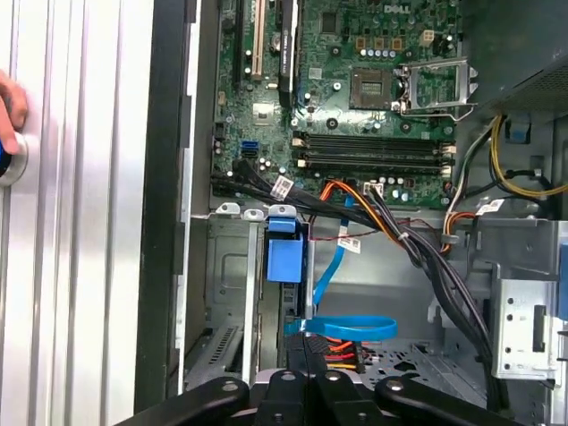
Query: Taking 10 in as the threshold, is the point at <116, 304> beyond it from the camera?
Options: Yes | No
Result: Yes
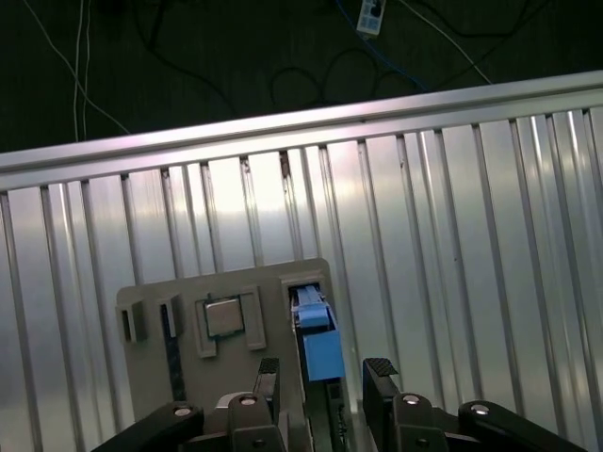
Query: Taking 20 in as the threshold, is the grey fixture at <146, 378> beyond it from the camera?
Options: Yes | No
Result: No
